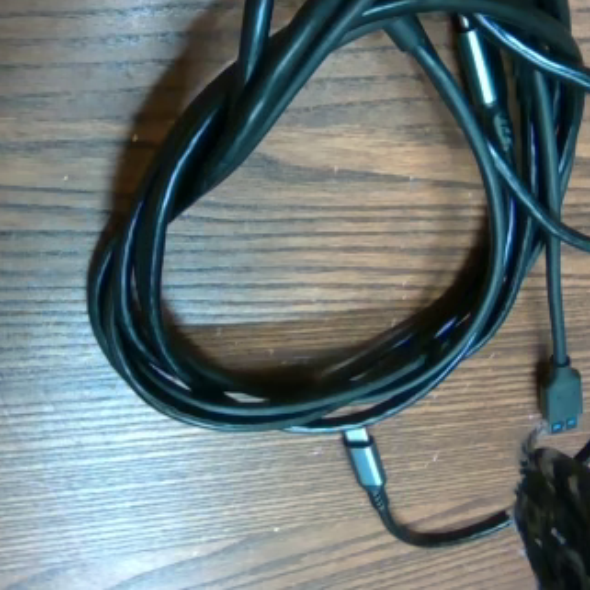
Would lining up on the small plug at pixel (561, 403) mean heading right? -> yes
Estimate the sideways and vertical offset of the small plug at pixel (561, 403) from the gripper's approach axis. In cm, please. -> 12.5 centimetres right, then 7.6 centimetres down
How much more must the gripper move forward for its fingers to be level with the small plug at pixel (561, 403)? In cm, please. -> 10.8 centimetres
